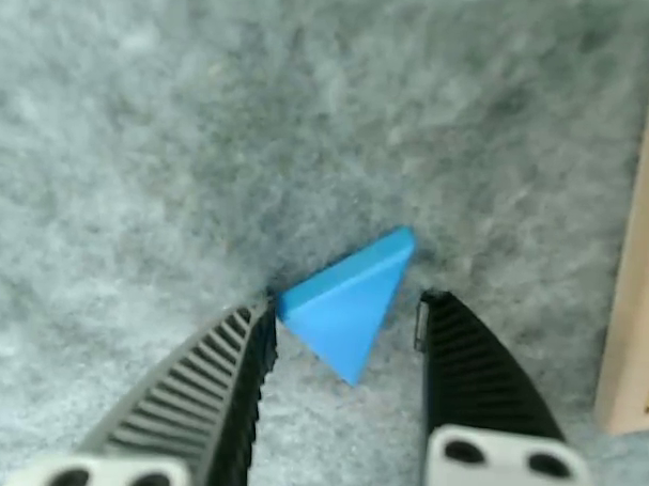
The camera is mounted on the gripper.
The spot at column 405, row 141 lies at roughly 0.092 m from the camera.
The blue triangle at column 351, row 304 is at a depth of 0.108 m.
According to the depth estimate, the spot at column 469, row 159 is 0.095 m from the camera.
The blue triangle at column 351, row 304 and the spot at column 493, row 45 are 0.059 m apart.
